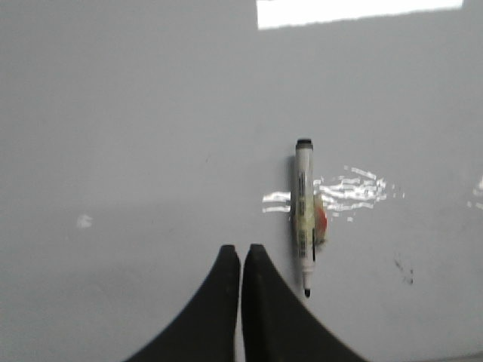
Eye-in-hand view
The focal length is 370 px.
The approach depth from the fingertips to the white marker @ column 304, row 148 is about 20 cm.
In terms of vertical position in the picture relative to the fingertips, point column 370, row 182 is further up.
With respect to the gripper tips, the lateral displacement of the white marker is 6 cm right.
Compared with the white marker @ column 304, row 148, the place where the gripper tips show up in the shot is lower.
